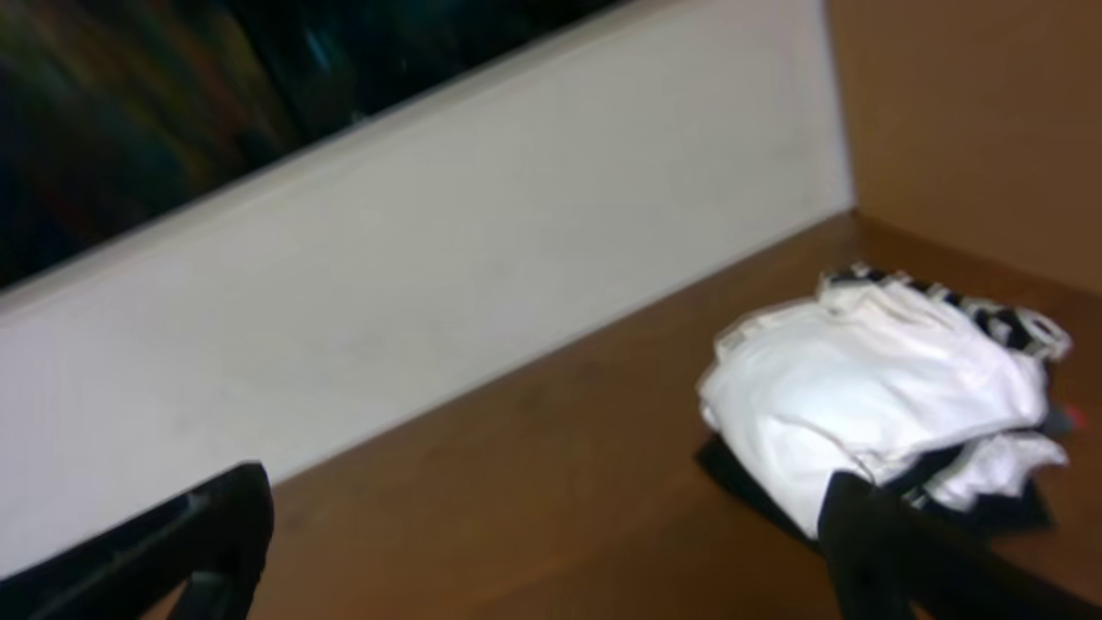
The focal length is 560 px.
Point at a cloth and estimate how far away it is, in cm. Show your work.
Pixel: (858, 379)
Edge pixels: (734, 452), (976, 328)
Span in the image = sqrt((976 - 734)**2 + (452 - 328)**2) = 272 px
Actual span ~ 18.5 cm
Distance = focal length * actual span / span in the image = 560 * 18.5 / 272 = 38.1 cm
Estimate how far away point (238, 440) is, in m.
0.756
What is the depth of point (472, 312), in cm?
75.5
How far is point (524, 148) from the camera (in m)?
0.688
